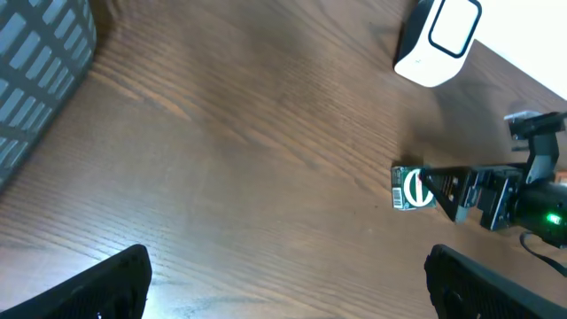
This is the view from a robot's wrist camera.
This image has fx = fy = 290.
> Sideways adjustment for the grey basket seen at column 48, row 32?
16.7 cm left
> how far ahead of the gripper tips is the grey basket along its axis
14.9 cm
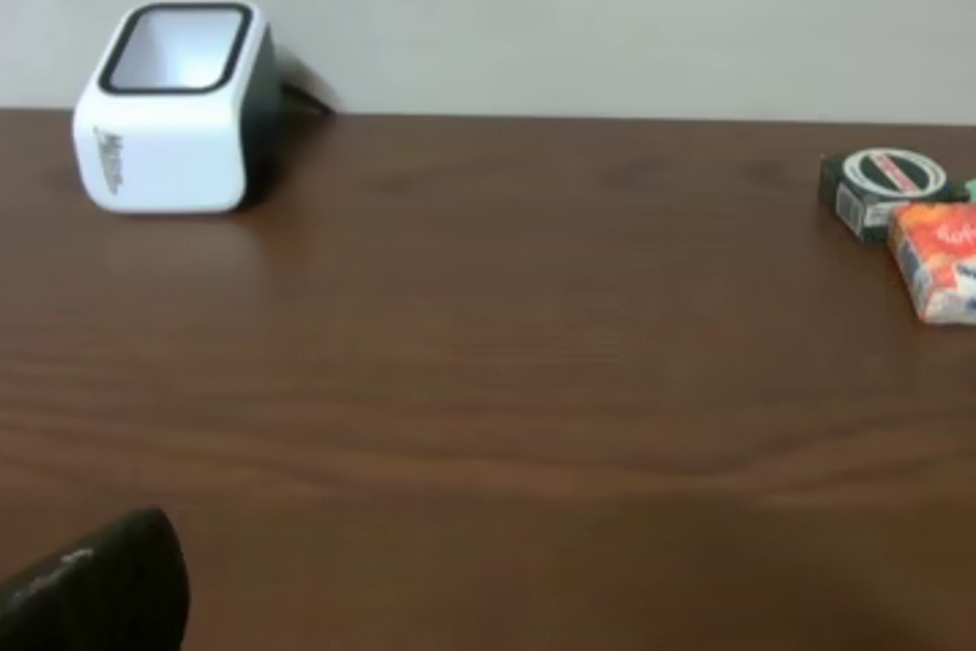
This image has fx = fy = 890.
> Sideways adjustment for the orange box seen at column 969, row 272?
16.3 cm right
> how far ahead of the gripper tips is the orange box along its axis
29.9 cm
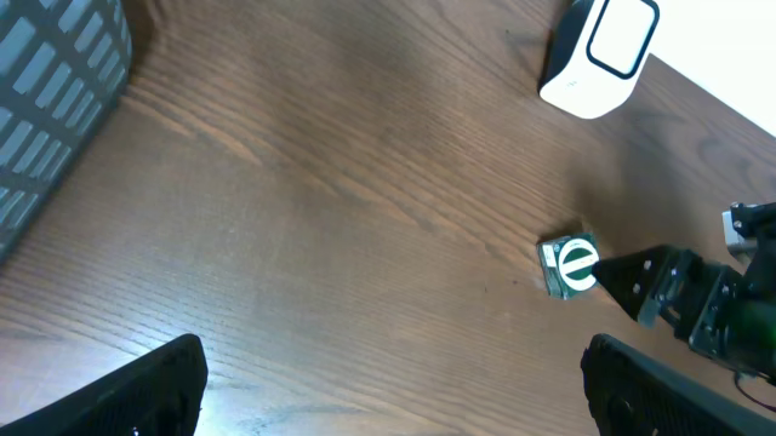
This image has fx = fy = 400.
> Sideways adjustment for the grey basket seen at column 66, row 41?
16.6 cm left
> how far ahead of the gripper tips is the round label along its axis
30.3 cm
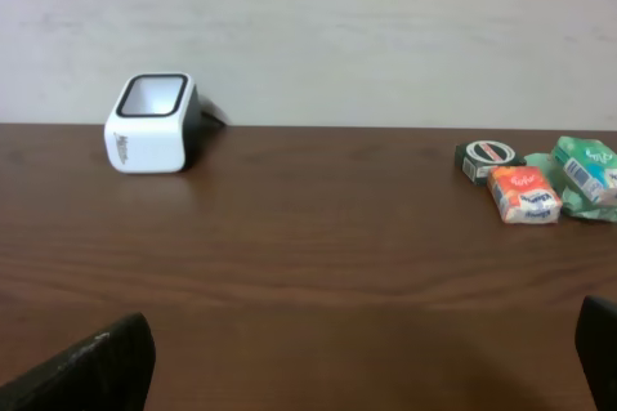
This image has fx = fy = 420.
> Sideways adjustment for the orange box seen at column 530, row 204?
17.0 cm right
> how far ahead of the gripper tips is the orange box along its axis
29.3 cm
